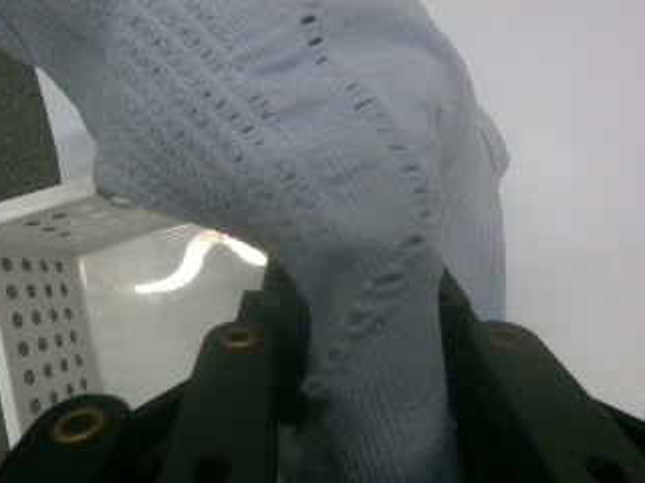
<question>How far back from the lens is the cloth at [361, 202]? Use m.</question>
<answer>Roughly 0.077 m</answer>
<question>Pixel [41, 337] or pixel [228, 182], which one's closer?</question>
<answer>Pixel [228, 182]</answer>
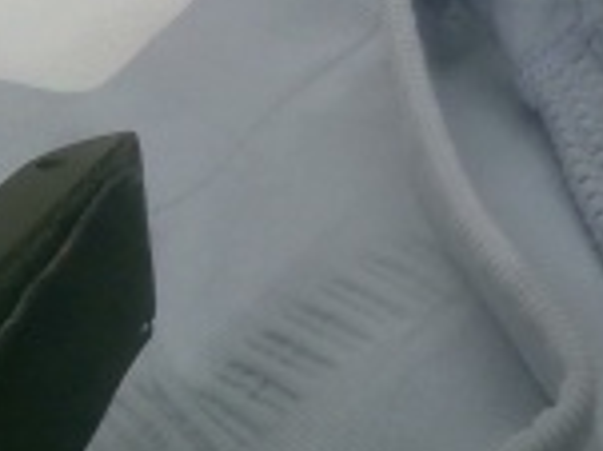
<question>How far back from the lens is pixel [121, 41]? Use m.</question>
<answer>Roughly 0.223 m</answer>
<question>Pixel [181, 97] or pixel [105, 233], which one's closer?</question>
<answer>Pixel [105, 233]</answer>
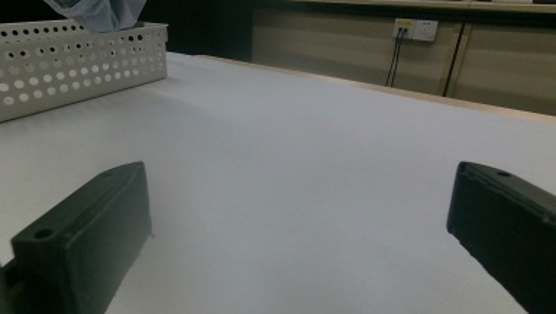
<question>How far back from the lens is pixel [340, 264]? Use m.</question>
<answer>Roughly 0.186 m</answer>
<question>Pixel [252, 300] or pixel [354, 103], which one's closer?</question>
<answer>Pixel [252, 300]</answer>
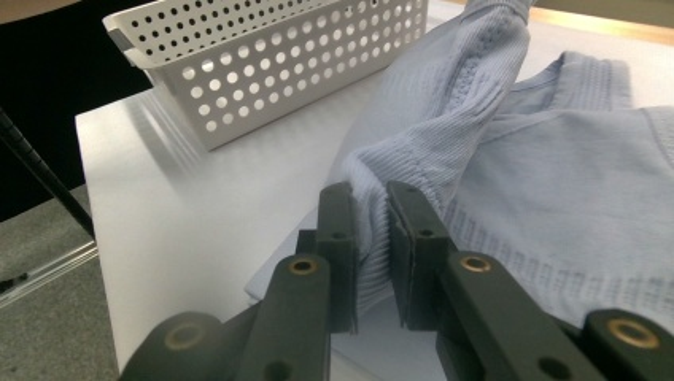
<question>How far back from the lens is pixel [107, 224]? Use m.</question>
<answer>Roughly 0.254 m</answer>
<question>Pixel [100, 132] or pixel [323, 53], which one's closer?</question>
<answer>Pixel [323, 53]</answer>
